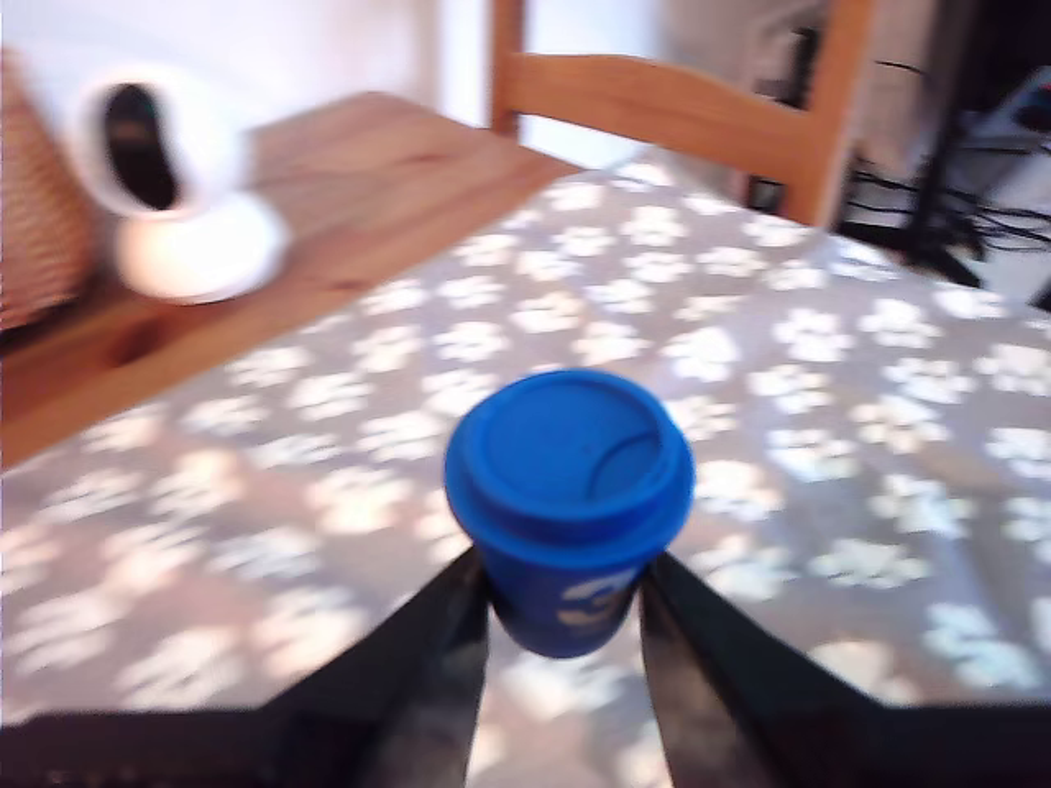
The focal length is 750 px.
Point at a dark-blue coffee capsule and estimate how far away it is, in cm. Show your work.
Position in the image: (567, 501)
Endpoints: (478, 550), (692, 454)
Apparent span = sqrt((692 - 478)^2 + (550 - 454)^2) = 235 px
Actual span ≈ 3.2 cm
Distance = focal length * actual span / apparent span = 750 * 3.2 / 235 = 10.2 cm
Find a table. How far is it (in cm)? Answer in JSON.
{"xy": [823, 361], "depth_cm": 35.7}
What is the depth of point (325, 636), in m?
0.262
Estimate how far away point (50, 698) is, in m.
0.250
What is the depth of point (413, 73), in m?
0.896
